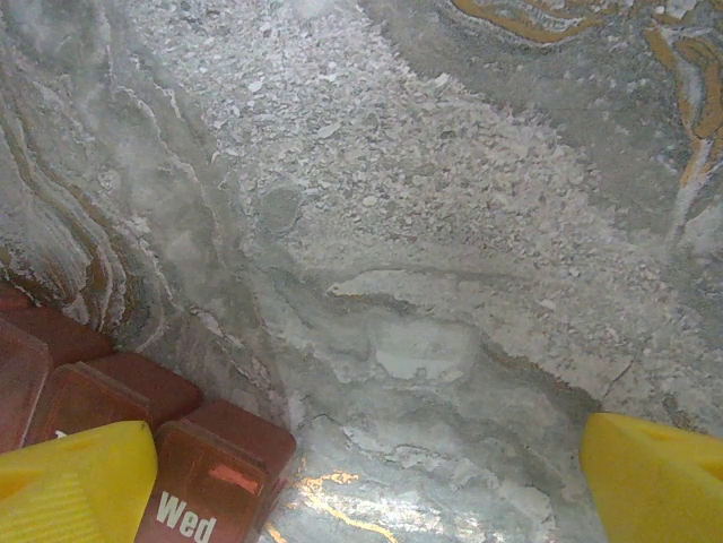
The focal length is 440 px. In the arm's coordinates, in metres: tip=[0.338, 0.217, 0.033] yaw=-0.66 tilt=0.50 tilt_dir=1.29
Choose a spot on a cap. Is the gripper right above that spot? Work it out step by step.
Cap: pixel (119, 387)
Going straight down, the gripper lands at: (380, 415)
Offset right in the picture ≈ -0.055 m
Offset up in the picture ≈ 0.010 m
Picture right, in the arm's axes = (cos(yaw), sin(yaw)) = (cos(-0.66), sin(-0.66)) = (0.790, -0.613)
Picture up, in the arm's axes = (-sin(yaw), cos(yaw)) = (0.613, 0.790)
Move = offset right × picture right + offset up × picture up = -0.055 × (0.790, -0.613) + 0.010 × (0.613, 0.790) = (-0.037, 0.042) m
Target = tip + move = (0.338, 0.217) + (-0.037, 0.042) = (0.301, 0.259) m
Distance to move = √((-0.037)² + 0.042²) = 0.056 m
Lined up (within 0.02 m)? 0.056 ≥ 0.02, so no
